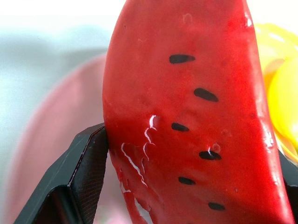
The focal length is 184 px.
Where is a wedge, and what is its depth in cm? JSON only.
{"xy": [190, 117], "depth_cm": 6.1}
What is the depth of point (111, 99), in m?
0.08
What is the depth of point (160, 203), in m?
0.08
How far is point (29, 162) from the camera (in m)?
0.09
